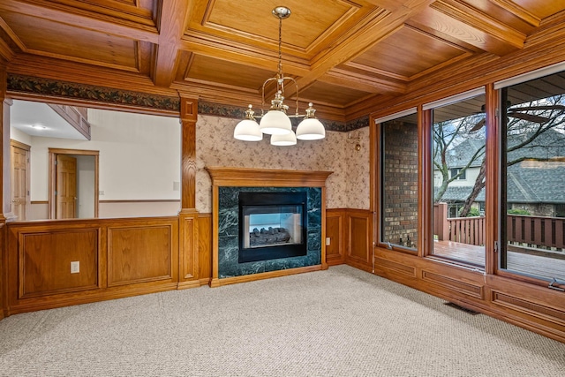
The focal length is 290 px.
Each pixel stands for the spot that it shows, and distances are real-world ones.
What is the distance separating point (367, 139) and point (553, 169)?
2231 millimetres

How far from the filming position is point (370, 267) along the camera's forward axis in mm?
4344

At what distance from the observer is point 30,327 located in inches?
103

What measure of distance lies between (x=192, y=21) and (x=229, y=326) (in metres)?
2.59

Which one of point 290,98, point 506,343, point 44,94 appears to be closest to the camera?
point 506,343

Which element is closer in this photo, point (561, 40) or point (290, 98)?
point (561, 40)

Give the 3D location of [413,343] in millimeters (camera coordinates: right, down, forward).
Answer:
(1036, 1221, 2320)

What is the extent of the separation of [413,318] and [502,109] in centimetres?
218

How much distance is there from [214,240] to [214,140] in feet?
4.29

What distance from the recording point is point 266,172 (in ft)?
13.2

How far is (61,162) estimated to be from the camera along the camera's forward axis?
245 inches

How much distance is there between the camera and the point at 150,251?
11.7 ft

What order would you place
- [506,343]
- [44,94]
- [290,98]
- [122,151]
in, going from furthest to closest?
1. [122,151]
2. [290,98]
3. [44,94]
4. [506,343]

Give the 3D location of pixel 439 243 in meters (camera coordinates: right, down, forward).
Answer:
(2.01, 0.70, 3.78)

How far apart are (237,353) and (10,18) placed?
312 centimetres

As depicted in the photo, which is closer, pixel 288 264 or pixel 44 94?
pixel 44 94

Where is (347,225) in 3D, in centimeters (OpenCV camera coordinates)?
(106, 61, 482)

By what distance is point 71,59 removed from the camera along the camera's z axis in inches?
118

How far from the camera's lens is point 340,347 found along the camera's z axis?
2.26m

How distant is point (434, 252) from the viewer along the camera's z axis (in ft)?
11.8

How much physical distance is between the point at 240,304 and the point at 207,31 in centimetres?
265

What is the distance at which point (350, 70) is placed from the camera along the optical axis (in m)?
3.22
